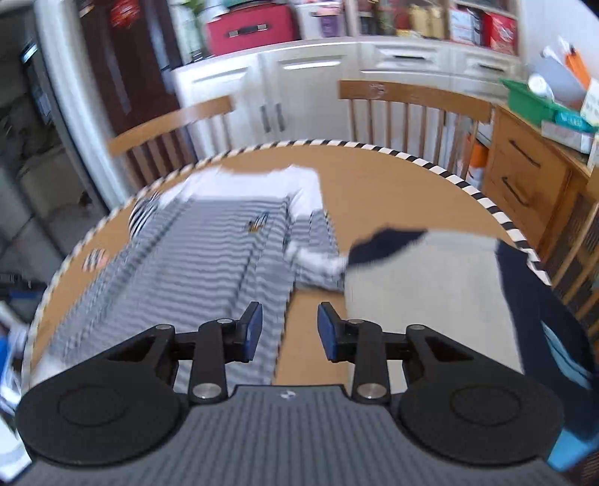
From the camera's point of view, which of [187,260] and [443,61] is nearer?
[187,260]

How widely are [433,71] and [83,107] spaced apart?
7.419ft

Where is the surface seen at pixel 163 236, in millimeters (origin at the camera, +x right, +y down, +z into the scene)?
(-229, -18, 469)

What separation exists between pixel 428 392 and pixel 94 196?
2.64 metres

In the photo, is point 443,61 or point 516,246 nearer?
point 516,246

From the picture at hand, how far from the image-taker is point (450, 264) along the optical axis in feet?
0.83

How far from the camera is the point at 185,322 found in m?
0.32

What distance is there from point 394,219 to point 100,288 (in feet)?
1.65

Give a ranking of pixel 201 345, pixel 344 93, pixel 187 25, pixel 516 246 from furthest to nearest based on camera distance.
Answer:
pixel 187 25, pixel 344 93, pixel 516 246, pixel 201 345

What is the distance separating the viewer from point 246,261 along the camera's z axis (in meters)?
0.39

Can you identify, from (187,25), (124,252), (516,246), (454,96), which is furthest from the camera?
(187,25)

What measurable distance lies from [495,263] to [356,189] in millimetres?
304

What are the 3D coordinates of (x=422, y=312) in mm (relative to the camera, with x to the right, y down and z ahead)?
(123, 62, 236)

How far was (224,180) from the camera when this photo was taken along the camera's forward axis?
0.59m

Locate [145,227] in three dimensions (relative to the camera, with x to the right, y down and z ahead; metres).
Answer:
(-0.287, -0.037, 0.500)

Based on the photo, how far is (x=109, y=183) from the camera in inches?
77.16

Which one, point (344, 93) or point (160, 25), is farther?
point (160, 25)

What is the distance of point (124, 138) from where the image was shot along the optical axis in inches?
29.85

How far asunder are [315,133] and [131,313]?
1152 millimetres

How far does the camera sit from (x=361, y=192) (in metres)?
0.49

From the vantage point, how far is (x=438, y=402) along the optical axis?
0.05 metres

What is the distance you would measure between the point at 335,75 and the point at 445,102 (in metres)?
0.60

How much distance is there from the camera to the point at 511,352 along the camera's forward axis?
177mm
